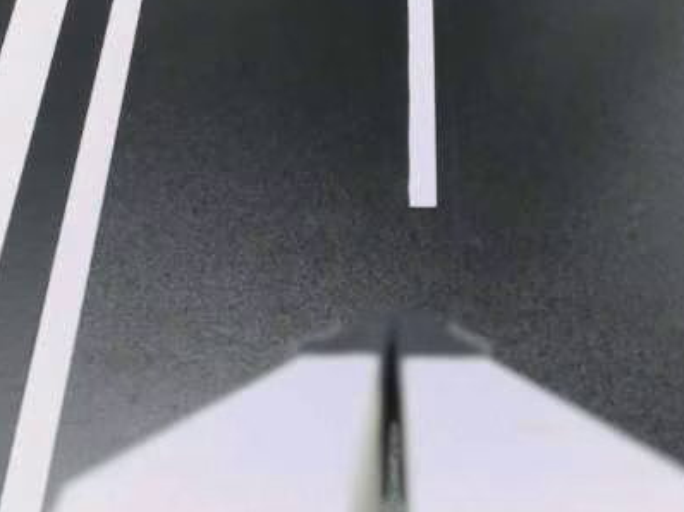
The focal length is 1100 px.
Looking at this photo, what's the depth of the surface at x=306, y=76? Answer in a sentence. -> The estimated depth of the surface at x=306, y=76 from the camera is 373 mm.
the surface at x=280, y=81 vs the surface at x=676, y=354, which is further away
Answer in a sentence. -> Of the surface at x=280, y=81 and the surface at x=676, y=354, the one farther from the camera is the surface at x=280, y=81.
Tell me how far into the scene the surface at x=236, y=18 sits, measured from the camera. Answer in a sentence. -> The image puts the surface at x=236, y=18 at a depth of 392 mm.
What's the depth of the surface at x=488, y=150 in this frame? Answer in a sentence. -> Looking through the camera, the surface at x=488, y=150 is about 350 mm away.
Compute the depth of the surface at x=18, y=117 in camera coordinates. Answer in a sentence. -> The z-distance from the camera to the surface at x=18, y=117 is 370 mm.
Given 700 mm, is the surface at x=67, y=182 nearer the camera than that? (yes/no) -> yes
